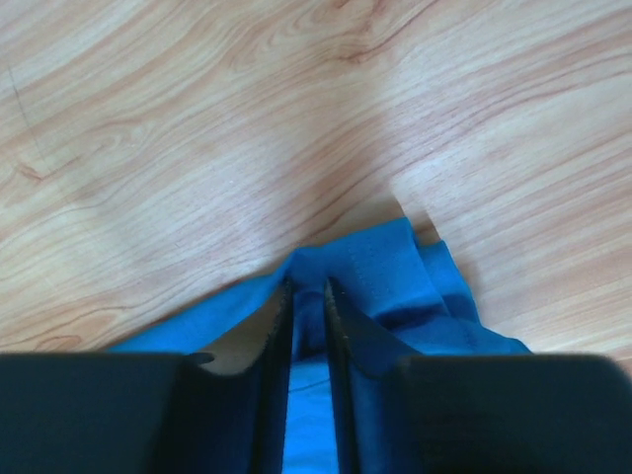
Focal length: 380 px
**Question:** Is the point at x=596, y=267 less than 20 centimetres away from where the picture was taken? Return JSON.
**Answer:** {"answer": true}

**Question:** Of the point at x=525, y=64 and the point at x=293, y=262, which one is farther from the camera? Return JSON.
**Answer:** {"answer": "point at x=293, y=262"}

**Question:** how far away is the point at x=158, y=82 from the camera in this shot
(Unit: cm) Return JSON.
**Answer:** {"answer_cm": 12.2}

